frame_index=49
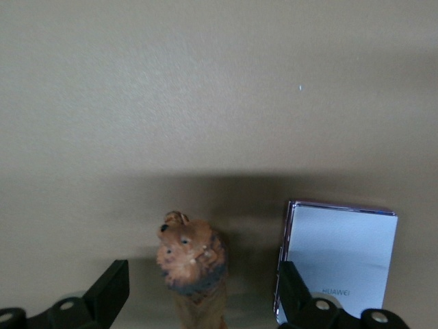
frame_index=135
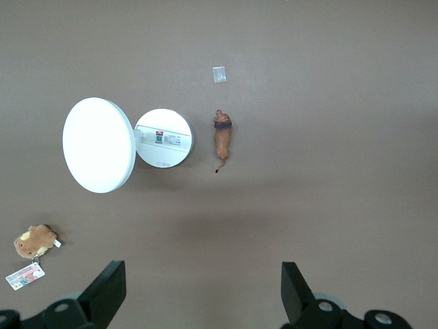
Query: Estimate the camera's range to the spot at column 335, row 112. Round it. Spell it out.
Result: fifty-five centimetres
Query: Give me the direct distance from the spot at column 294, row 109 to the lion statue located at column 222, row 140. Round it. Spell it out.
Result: seventeen centimetres
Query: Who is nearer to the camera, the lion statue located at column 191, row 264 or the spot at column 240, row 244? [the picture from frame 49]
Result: the lion statue located at column 191, row 264
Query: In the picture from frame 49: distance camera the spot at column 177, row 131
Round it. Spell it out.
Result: eighteen centimetres
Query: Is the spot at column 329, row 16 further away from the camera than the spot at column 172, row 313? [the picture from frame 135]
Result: no
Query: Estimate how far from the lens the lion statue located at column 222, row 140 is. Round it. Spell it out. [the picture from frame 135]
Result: fifty-one centimetres
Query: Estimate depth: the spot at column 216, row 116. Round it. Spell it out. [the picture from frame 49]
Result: eighteen centimetres
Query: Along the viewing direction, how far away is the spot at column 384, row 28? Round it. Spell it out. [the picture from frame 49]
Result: eighteen centimetres
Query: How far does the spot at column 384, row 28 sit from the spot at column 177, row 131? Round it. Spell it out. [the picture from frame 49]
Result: sixteen centimetres
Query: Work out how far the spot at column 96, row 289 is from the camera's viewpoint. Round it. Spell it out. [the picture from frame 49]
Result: twelve centimetres
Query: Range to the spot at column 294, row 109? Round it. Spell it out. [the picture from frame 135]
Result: fifty-five centimetres
